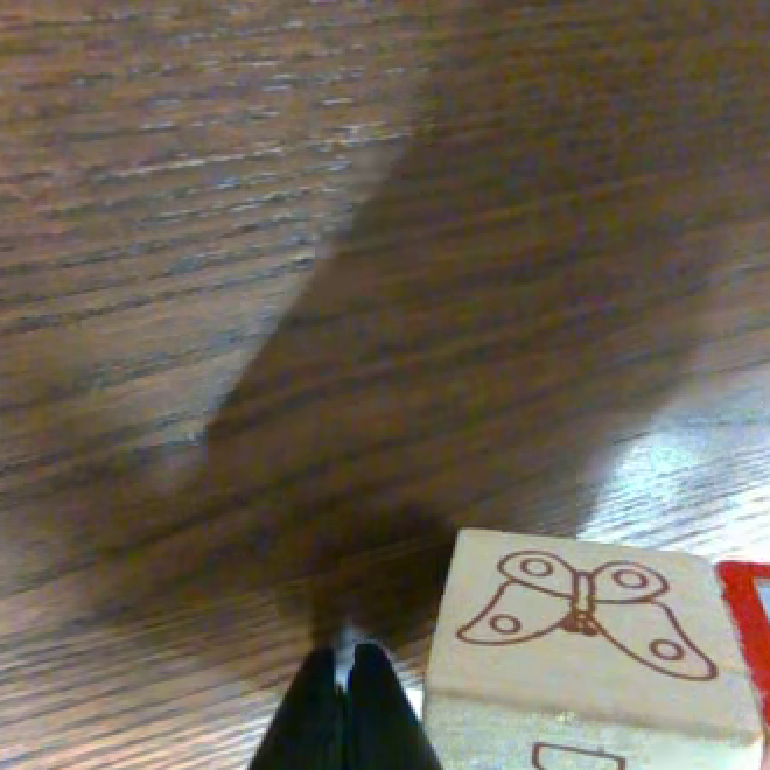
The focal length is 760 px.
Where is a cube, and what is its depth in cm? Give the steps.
Location: (593, 722)
Edges: (425, 683), (750, 683)
Size in pixels = 750 - 425 = 325 px
True size ≈ 3.1 cm
Distance from the camera = focal length * true size / size in pixels = 760 * 3.1 / 325 = 7.2 cm
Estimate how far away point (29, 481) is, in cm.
7.6
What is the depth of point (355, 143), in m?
0.076
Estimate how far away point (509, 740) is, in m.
0.073
